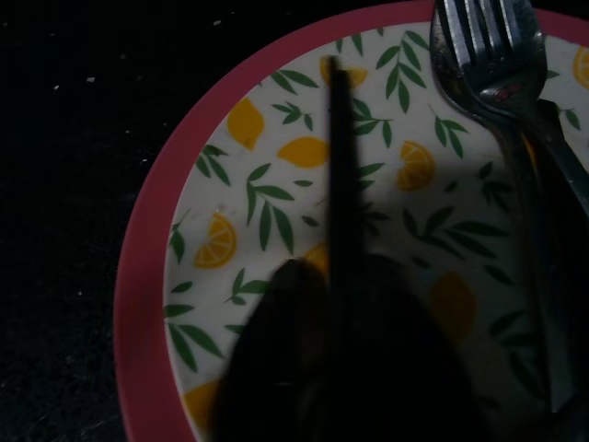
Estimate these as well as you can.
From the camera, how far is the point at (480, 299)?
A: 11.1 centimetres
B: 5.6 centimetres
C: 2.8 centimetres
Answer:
A
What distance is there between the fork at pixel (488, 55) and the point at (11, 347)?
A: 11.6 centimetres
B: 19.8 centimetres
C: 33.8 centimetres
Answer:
B
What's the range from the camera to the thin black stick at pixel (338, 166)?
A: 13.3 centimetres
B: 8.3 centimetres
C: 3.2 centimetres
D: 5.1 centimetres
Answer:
A
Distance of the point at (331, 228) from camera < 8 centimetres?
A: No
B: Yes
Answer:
A
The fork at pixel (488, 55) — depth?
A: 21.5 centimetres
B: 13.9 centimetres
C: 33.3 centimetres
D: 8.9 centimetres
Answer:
B
